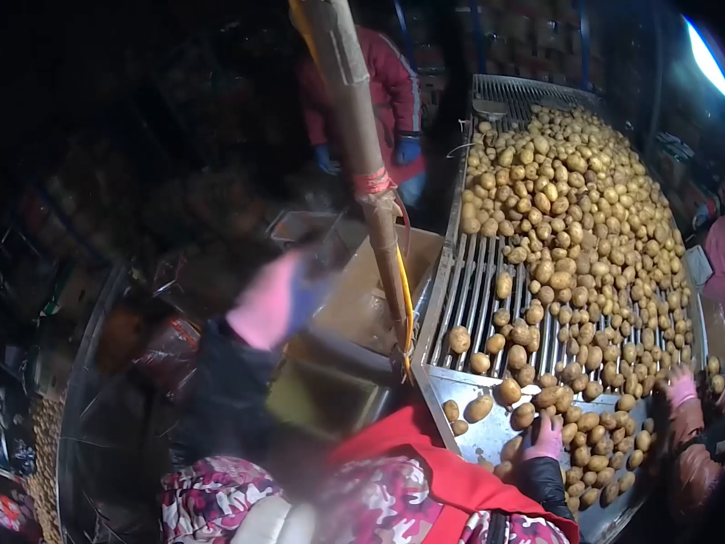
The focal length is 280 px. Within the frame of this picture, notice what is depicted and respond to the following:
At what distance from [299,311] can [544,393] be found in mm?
602

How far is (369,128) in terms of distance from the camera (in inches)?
8.16

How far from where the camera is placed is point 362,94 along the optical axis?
17.9cm

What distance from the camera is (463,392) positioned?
58.7 cm

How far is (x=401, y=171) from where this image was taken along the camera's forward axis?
50.31 inches

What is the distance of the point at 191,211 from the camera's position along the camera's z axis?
7.366 feet

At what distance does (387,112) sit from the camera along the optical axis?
3.567ft

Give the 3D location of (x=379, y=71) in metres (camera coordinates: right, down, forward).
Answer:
(0.084, -0.857, 0.969)

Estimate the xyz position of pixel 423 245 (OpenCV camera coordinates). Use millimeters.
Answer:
(201, -86, 909)

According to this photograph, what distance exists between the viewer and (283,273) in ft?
0.965

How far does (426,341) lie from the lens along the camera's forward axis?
0.628 m

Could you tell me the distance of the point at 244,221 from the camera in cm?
221.6

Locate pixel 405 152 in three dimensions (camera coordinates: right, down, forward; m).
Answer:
(0.202, -0.542, 1.179)
